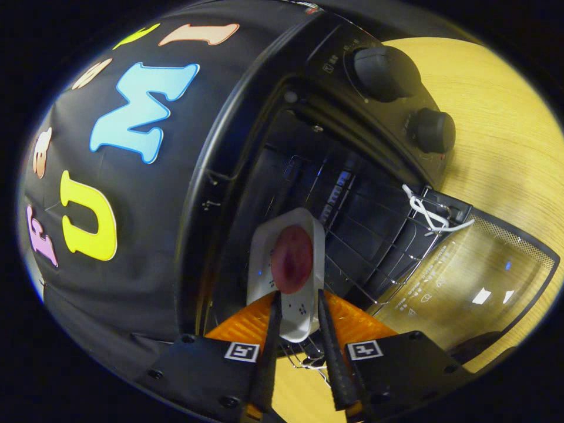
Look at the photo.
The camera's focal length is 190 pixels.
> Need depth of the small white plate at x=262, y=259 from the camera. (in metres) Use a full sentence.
The camera is separated from the small white plate at x=262, y=259 by 0.214 metres.
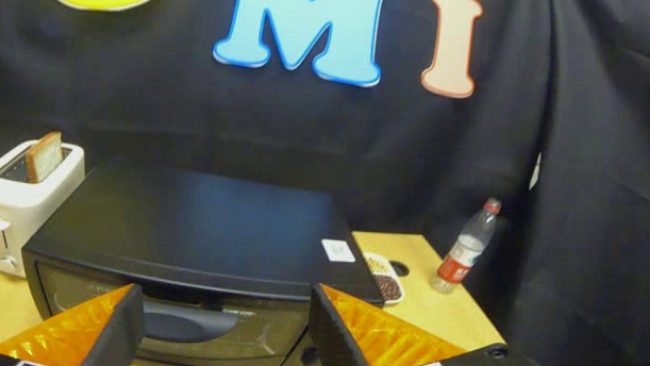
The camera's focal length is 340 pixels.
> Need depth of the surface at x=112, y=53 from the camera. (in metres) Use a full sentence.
The camera is separated from the surface at x=112, y=53 by 0.541 metres.
